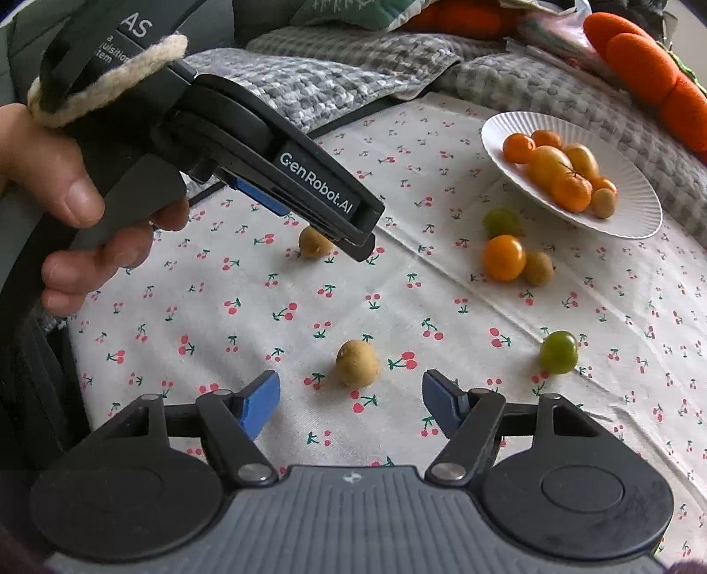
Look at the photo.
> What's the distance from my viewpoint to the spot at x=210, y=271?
246mm
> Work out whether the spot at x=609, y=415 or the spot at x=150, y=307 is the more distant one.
the spot at x=150, y=307
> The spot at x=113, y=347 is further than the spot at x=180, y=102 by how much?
132mm
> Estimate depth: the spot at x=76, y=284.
96mm
